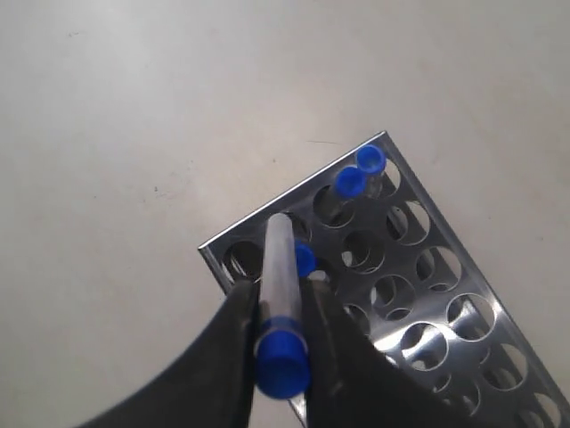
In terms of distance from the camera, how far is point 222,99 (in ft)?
1.005

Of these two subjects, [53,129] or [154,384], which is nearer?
[154,384]

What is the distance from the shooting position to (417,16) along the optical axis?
31.1cm

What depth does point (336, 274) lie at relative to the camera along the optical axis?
0.213 meters

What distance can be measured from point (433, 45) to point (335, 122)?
0.087 metres

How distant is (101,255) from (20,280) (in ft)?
0.183

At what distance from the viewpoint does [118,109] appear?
1.003 ft

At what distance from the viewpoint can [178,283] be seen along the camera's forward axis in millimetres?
293

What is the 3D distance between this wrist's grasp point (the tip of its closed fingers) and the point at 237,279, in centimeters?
9.6

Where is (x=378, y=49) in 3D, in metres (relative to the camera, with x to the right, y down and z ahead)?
(0.066, -0.103, 0.309)

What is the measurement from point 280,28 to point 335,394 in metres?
0.285

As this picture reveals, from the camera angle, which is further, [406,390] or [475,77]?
[475,77]

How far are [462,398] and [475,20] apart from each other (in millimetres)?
245

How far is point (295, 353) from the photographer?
8.9cm

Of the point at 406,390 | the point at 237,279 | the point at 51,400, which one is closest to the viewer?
the point at 406,390

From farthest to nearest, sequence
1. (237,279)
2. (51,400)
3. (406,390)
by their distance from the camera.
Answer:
(51,400), (237,279), (406,390)

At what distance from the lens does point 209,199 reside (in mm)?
299

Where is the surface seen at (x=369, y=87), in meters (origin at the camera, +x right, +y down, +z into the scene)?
(0.059, -0.076, 0.307)

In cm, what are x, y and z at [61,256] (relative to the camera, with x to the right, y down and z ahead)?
(-14.8, 4.0, 29.5)

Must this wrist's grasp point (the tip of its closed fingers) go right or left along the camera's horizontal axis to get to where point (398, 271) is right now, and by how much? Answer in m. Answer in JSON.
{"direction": "right", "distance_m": 0.056}

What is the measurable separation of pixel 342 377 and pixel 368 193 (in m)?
0.148

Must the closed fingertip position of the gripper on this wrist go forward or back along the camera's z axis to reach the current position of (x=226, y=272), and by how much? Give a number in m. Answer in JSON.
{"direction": "forward", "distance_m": 0.090}

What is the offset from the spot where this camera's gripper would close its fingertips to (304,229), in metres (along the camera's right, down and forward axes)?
(0.010, -0.016, 0.095)

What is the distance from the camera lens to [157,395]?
0.218 feet

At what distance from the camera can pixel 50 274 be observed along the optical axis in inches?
11.58

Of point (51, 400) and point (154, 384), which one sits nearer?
point (154, 384)

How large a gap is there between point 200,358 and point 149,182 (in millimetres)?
238
